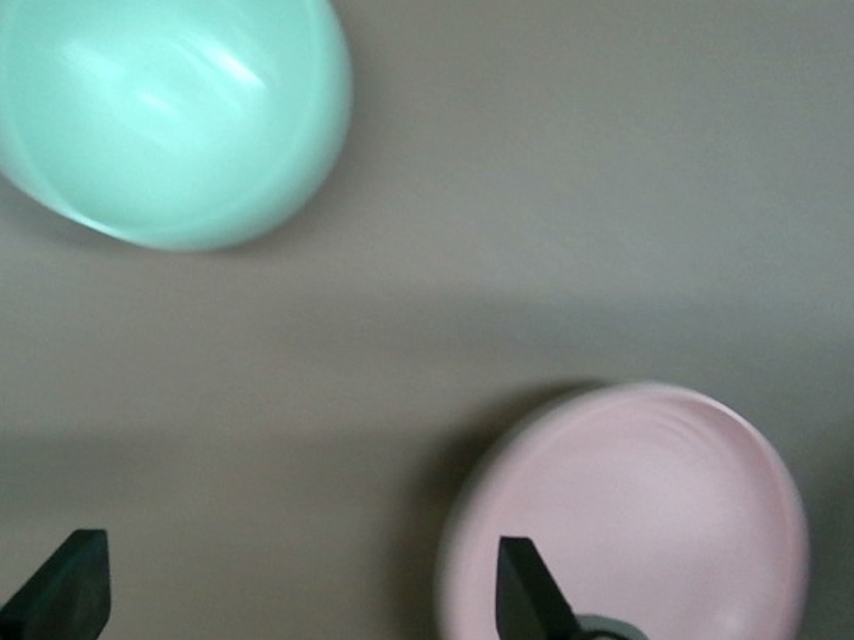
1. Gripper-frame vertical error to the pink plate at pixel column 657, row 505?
down: 0.046 m
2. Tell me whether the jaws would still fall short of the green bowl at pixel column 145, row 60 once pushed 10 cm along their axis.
yep
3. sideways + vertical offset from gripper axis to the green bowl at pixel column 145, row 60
left: 0.076 m, up: 0.164 m
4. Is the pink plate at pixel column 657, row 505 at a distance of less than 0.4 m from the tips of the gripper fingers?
yep
